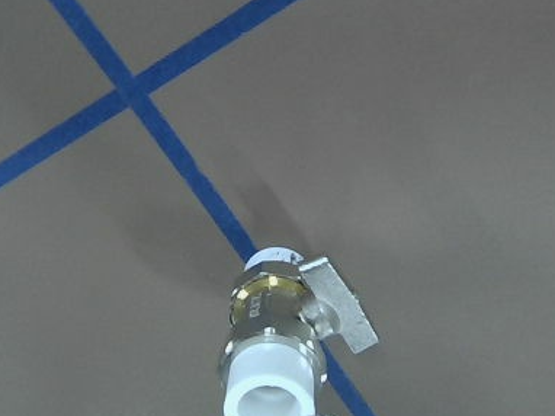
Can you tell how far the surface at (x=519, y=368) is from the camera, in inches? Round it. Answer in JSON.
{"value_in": 14}
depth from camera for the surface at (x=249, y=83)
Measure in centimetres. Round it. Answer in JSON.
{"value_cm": 29}
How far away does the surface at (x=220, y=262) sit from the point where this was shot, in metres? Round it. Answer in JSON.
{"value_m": 0.33}
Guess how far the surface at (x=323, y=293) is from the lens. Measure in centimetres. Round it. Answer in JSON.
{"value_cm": 27}
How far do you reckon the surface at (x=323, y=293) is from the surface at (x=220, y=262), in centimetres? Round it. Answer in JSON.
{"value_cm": 7}
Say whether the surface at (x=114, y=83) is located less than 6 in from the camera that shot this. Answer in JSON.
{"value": false}
